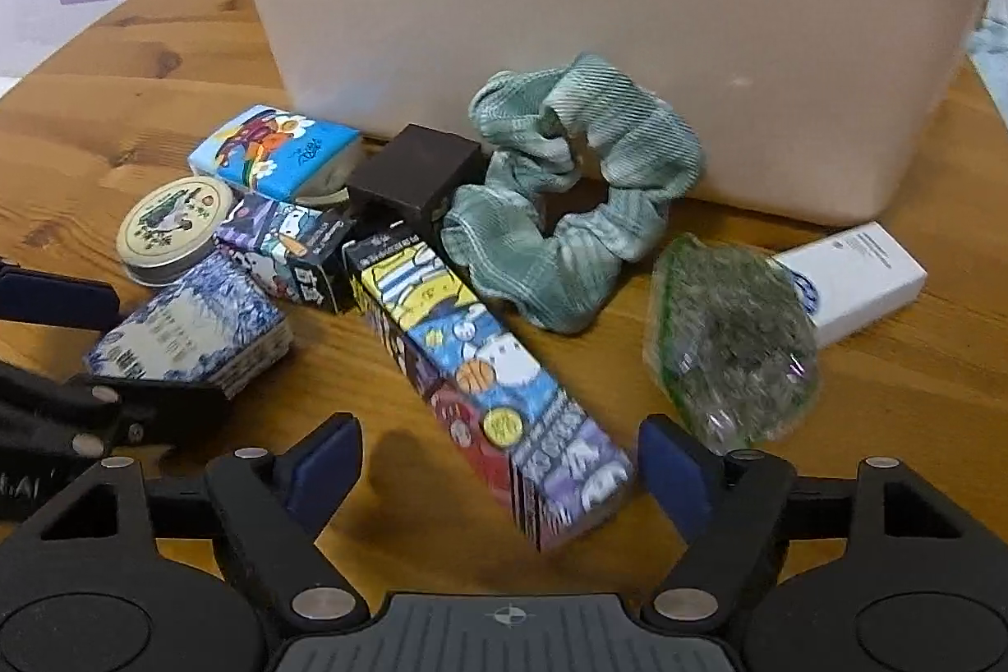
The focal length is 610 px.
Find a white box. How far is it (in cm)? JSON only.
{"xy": [858, 274], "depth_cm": 18.5}
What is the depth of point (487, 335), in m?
0.165
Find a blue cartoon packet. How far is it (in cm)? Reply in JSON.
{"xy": [283, 156], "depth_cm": 22.6}
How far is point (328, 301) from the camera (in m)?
0.198
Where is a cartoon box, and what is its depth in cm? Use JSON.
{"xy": [530, 442], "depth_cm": 14.4}
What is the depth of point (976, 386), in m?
0.169
